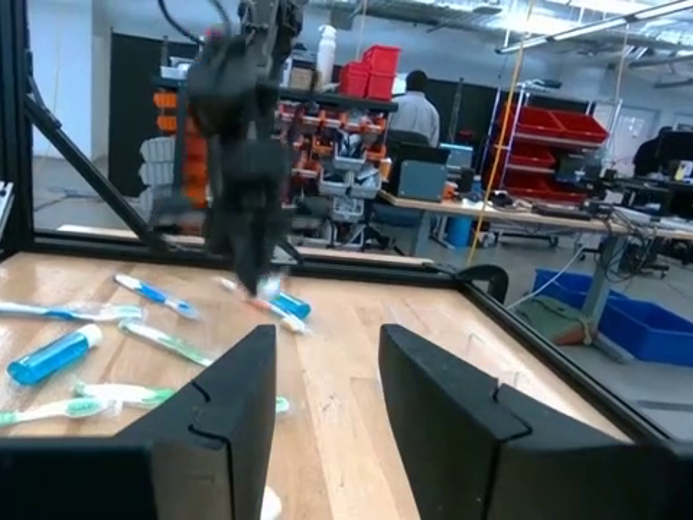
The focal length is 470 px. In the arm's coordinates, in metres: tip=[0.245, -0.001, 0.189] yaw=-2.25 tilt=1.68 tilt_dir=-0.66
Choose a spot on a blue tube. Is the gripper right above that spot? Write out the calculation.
Blue tube: at (44, 361)
Where the gripper would land: below the picture
Gap right in the picture ≈ -0.210 m
Gap up in the picture ≈ 0.275 m
Picture right, in the arm's axes = (cos(yaw), sin(yaw)) = (cos(-2.25), sin(-2.25)) = (-0.628, -0.778)
Picture up, in the arm's axes = (-sin(yaw), cos(yaw)) = (0.778, -0.628)
Move = gap right · picture right + gap up · picture up = -0.210 · (-0.628, -0.778) + 0.275 · (0.778, -0.628) = (0.346, -0.009) m
Target = tip + move = (0.245, -0.001) + (0.346, -0.009) = (0.591, -0.010) m
Distance to move = √(0.346² + (-0.009)²) = 0.346 m
Lined up (within 0.02 m)? 0.346 ≥ 0.02, so no
